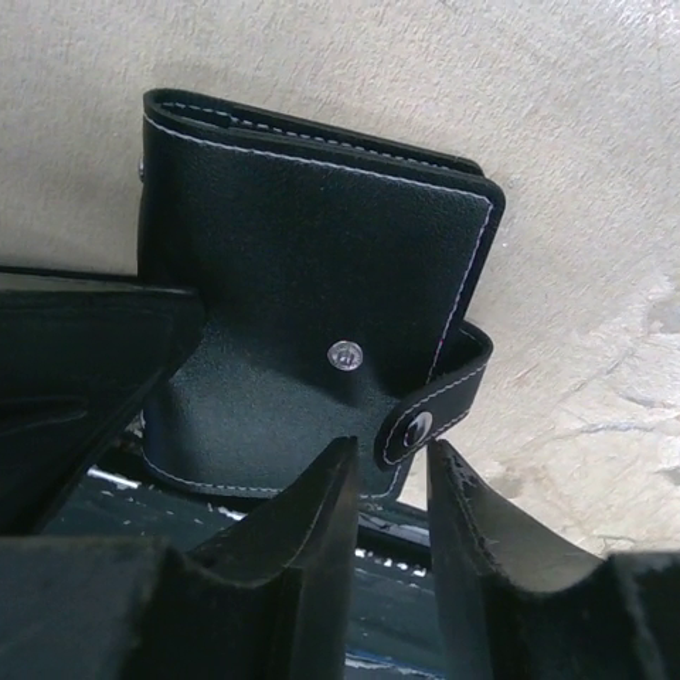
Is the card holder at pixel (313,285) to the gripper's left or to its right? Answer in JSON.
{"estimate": "left"}
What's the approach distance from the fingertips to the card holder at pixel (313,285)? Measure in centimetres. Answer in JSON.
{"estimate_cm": 2.5}
